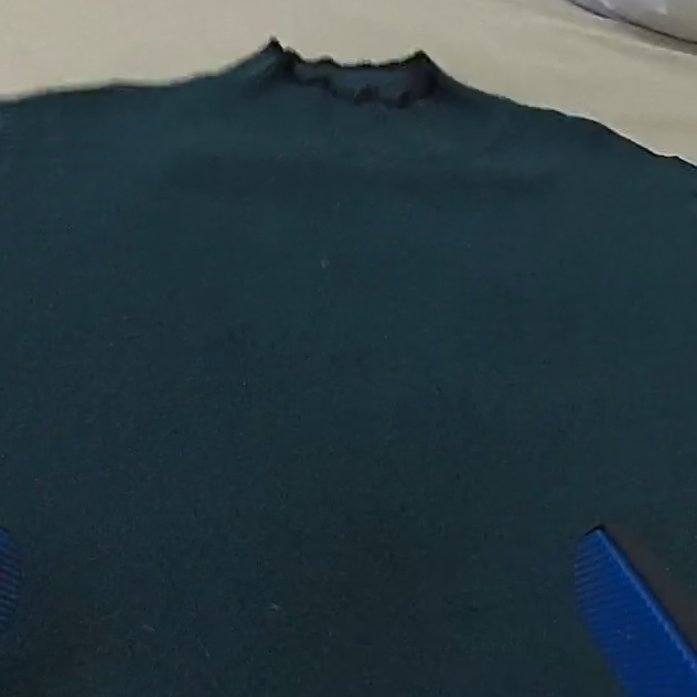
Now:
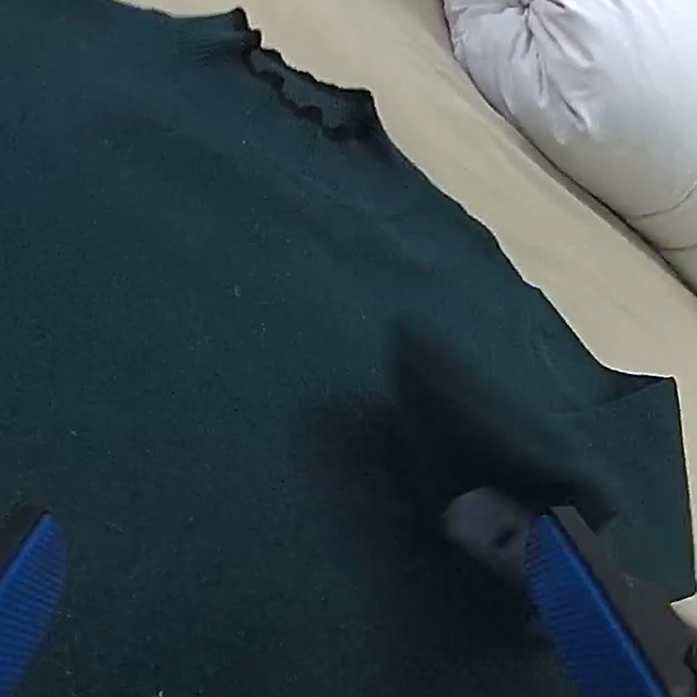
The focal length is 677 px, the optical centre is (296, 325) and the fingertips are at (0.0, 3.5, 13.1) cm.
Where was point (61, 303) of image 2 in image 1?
[155, 320]
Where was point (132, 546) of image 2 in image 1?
[240, 486]
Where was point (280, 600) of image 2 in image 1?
[399, 512]
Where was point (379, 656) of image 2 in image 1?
[524, 552]
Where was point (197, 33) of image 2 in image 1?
[241, 76]
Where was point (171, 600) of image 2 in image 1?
[282, 526]
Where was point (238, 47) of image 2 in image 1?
[280, 70]
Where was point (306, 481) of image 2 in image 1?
[417, 400]
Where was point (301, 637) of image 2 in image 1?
[426, 544]
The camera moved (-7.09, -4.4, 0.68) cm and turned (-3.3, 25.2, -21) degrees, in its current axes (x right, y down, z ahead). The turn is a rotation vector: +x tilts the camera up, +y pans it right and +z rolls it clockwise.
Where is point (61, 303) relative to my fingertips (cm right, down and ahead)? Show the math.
In image 1: (155, 320)
Lens distortion: small
Corrected for the turn = (155, 320) rotated by (3.3, -25.2, 21) degrees = (-184, 151)
Disparity in x = -184 - 61 = -245 px
Pixels from centre = -184 - 296 = -480 px
Depth = (focal length * move right - pixels from centre * move ahead) / disparity = (677 * (-7.09) - (-480) * 0.68) / (-245) = (-4799.93 - (-326.4)) / (-245) = -4473.53 / (-245) = 18.3 cm
Right of the camera: about -6.6 cm
Down from the camera: about -0.6 cm
From the fingertips = (right, down, depth) - fingertips = (-6.6, -0.6, 18.3) - (0.0, 3.5, 13.1) = (-6.6, -4.1, 5.2) cm
Is that point where the fingertips would close? no
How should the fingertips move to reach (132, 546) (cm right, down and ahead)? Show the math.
In image 1: (240, 486)
Lens distortion: noticeable, but triangulation still works here
Corrected for the turn = (240, 486) rotated by (3.3, -25.2, 21) degrees = (-144, 373)
Disparity in x = -144 - 132 = -276 px
Pixels from centre = -144 - 296 = -440 px
Depth = (focal length * move right - pixels from centre * move ahead) / disparity = (677 * (-7.09) - (-440) * 0.68) / (-276) = (-4799.93 - (-299.2)) / (-276) = -4500.73 / (-276) = 16.3 cm
Right of the camera: about -4.2 cm
Down from the camera: about 5.6 cm
From the fingertips = (right, down, depth) - fingertips = (-4.2, 5.6, 16.3) - (0.0, 3.5, 13.1) = (-4.2, 2.1, 3.2) cm
Is that point where the fingertips would close? no
